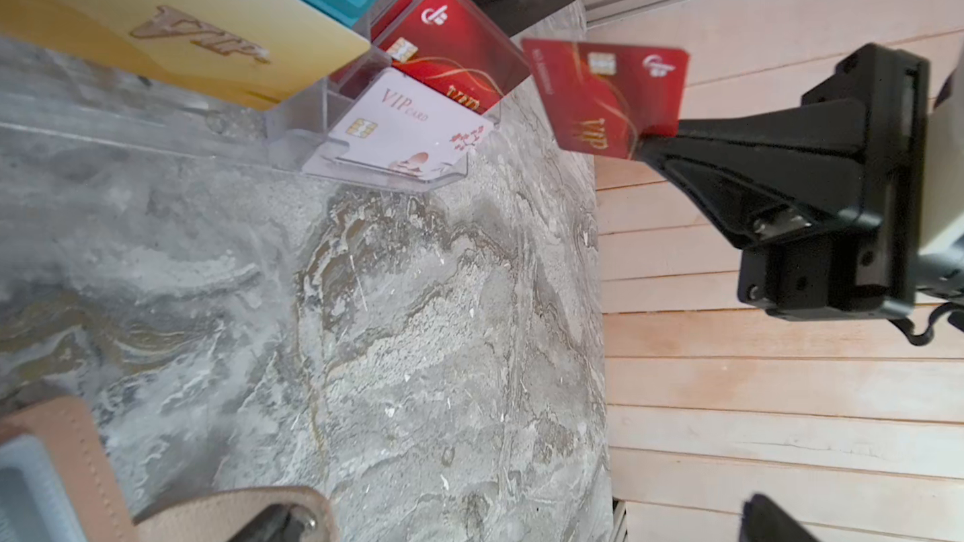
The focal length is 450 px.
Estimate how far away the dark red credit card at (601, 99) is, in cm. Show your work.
Real span ≈ 5.2 cm
Edge pixels: (541, 95), (680, 105)
Span in the image = √((680 - 541)² + (105 - 95)²) = 139 px
Depth = focal length × real span / span in the image = 450 × 5.2 / 139 = 16.8 cm
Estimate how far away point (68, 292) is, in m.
0.118
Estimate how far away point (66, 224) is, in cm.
11.8
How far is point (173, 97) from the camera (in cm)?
14.2
